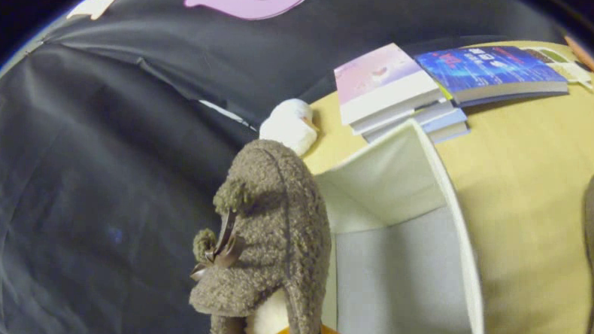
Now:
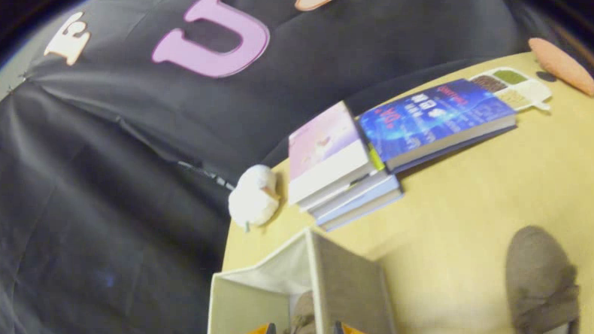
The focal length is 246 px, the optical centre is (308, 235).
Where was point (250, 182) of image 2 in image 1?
[287, 112]
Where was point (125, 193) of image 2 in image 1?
[140, 131]
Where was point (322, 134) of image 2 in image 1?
[377, 66]
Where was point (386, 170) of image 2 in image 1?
[453, 102]
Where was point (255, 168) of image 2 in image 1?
[291, 101]
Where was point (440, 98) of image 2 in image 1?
[498, 55]
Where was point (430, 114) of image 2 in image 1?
[492, 64]
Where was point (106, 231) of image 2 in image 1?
[115, 169]
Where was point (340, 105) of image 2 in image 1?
[391, 46]
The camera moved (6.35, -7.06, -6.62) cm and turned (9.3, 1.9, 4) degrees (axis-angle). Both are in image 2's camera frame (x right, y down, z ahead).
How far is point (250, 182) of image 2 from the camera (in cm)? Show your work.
In image 1: (287, 112)
Lens distortion: too large to triangulate
Estimated depth ≈ 57.2 cm
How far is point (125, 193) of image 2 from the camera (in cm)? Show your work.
In image 1: (140, 131)
Lens distortion: too large to triangulate
Estimated depth ≈ 63.6 cm
